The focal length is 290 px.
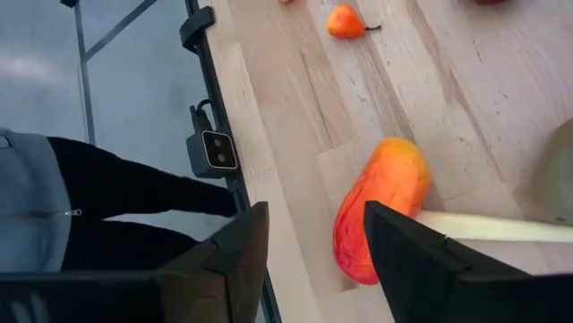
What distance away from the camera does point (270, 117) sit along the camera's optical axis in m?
0.326

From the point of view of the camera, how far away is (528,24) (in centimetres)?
22.4

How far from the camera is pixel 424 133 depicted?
0.252m

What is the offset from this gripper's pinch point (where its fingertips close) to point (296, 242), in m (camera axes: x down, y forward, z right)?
(0.063, 0.191, -0.001)

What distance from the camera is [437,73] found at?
0.822 feet

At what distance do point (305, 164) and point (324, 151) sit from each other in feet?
0.080

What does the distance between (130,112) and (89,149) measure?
1240 millimetres

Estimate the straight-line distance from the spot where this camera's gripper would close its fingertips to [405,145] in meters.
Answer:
0.146

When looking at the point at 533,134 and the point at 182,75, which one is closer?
the point at 533,134

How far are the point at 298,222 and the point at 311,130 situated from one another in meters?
0.097

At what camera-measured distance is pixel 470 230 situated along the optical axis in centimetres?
22.0

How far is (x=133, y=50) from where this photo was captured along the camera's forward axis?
1810 mm

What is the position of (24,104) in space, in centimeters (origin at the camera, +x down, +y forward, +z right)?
(-50.2, 243.8, -224.3)

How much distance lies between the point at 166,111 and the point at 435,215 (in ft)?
5.329

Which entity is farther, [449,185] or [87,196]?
[87,196]

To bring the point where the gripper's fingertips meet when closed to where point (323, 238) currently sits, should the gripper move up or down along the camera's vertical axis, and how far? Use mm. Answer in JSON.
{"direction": "down", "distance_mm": 55}

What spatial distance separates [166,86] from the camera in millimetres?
1632

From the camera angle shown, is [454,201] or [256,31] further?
[256,31]

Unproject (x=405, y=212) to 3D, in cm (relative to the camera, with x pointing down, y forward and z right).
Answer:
(3.5, 21.0, 8.6)

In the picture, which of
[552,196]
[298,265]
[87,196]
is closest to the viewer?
[552,196]

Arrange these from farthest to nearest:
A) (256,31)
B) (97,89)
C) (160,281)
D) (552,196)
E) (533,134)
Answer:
(97,89) > (256,31) > (533,134) > (552,196) > (160,281)

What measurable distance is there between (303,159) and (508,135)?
176 mm

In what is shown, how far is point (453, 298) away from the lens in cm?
5.7

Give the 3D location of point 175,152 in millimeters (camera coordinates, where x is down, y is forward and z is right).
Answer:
(-61, 1551, -601)

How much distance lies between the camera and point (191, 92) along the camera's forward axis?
60.59 inches

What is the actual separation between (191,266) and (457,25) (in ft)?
0.939

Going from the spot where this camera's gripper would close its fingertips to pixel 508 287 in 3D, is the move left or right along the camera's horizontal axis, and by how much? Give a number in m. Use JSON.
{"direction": "right", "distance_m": 0.024}
